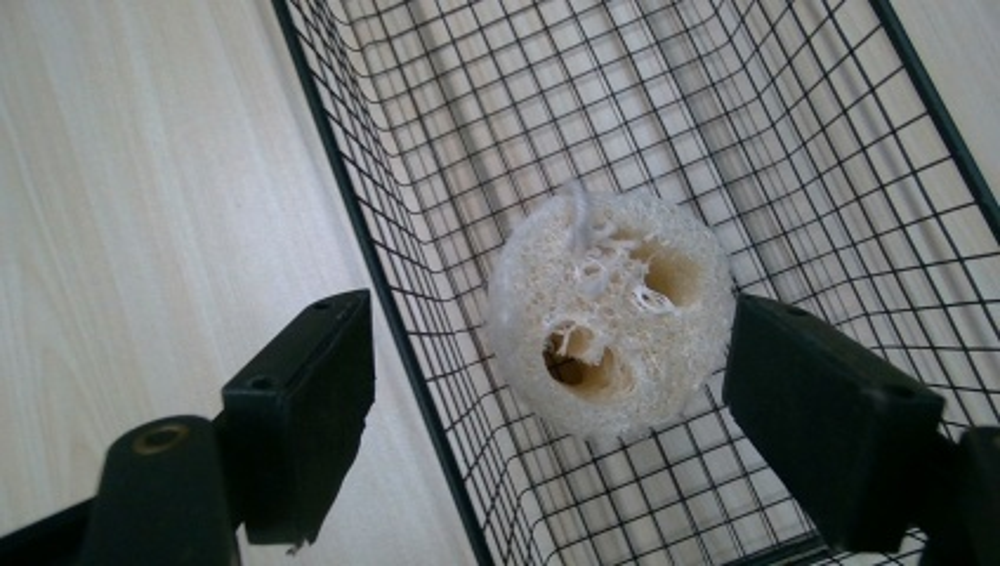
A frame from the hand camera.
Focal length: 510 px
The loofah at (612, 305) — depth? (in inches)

around 4.9 in

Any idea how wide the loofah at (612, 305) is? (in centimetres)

around 5.9 cm

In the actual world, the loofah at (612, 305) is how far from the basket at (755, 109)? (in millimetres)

around 135 mm

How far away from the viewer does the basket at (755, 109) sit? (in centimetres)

around 20.7 cm

